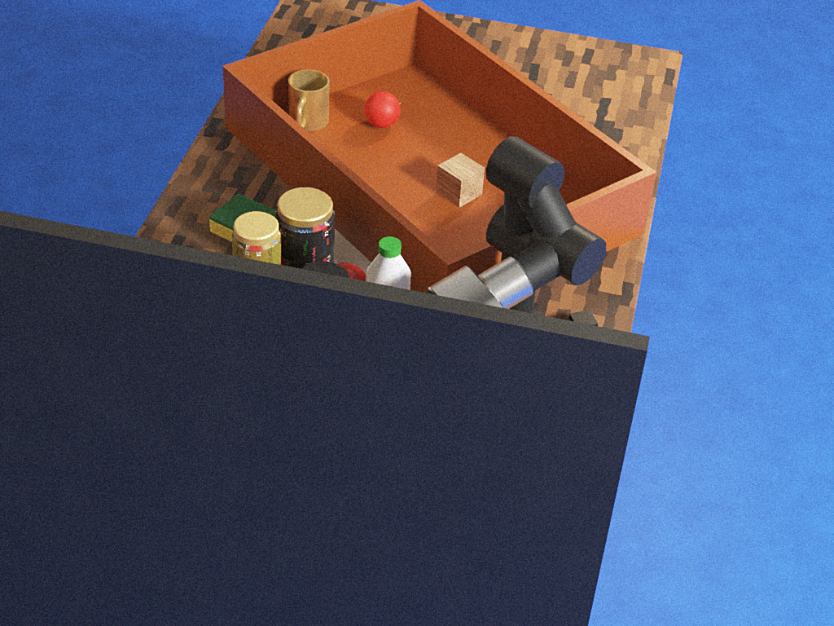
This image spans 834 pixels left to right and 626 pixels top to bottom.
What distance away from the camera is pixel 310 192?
211.2 centimetres

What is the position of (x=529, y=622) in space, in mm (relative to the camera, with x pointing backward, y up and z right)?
(-1582, -337, 123)

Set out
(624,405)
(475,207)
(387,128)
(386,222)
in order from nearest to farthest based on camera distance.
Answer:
(624,405), (386,222), (475,207), (387,128)

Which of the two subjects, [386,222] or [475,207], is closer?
[386,222]

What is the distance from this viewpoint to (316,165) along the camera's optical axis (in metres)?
2.220

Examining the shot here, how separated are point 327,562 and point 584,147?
3.137 feet

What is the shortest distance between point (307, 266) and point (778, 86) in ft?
7.041

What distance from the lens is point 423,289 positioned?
2.095 m

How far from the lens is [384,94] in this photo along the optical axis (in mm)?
2420

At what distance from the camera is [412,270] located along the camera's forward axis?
209.9 cm

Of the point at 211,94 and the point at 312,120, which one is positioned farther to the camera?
the point at 211,94

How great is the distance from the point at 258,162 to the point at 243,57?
4.792ft

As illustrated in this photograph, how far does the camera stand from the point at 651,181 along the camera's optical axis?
2.208 m

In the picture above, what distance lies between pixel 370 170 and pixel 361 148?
0.062 metres

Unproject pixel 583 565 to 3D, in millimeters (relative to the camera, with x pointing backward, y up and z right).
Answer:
(-1500, -260, 172)

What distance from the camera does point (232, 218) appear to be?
220.7 cm

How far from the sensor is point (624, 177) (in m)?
2.246
